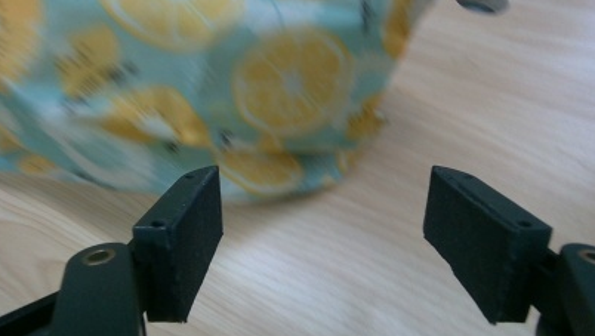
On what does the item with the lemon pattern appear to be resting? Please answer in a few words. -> On the pale wood-grain surface
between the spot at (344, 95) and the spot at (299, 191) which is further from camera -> The more distant is the spot at (299, 191).
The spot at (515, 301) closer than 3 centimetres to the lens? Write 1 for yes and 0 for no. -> 0
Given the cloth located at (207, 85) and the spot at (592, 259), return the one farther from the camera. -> the cloth located at (207, 85)
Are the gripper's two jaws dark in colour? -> Yes, both of the gripper's jaws are dark in colour.
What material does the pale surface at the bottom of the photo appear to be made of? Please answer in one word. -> Wood
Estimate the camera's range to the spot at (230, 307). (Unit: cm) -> The depth is 16 centimetres.
